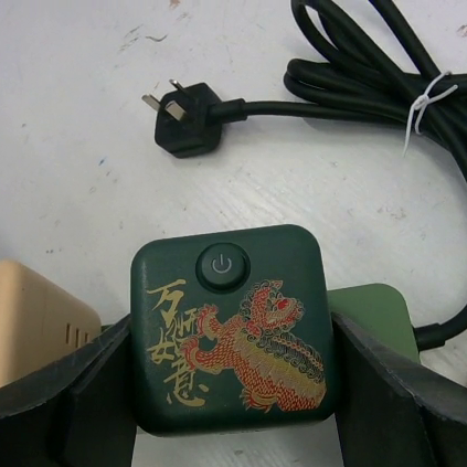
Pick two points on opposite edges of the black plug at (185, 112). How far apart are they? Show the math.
Actual size ~ 4.2 cm
Edge pixels: (176, 81), (198, 154)
Apparent size = sqrt((198 - 176)**2 + (154 - 81)**2) = 76 px
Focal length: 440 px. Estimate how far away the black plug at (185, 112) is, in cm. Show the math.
Distance from the camera = focal length * actual size / apparent size = 440 * 4.2 / 76 = 24.3 cm
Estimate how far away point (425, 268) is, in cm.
19.8
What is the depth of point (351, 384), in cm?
11.3
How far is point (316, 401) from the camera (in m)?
0.11
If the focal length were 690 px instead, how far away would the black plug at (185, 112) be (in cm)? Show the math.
Distance from the camera = focal length * actual size / apparent size = 690 * 4.2 / 76 = 38.1 cm
